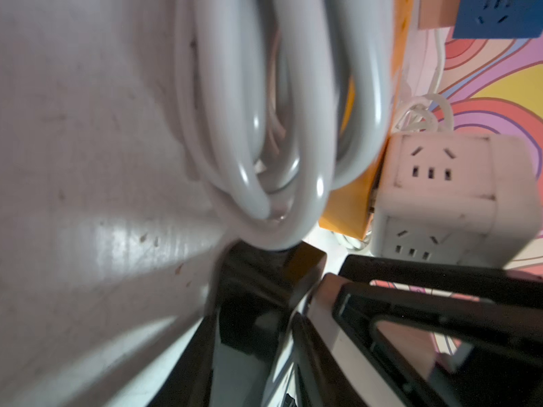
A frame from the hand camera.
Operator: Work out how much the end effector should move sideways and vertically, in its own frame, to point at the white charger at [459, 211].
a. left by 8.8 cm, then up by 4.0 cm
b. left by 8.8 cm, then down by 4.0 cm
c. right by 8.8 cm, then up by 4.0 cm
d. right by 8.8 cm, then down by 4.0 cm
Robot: c
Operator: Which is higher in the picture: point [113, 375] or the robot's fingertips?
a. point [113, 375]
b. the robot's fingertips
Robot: b
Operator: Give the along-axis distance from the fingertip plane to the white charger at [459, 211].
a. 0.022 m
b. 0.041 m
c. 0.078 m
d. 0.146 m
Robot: a
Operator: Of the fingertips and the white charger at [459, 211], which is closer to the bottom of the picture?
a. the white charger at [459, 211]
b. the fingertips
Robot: b
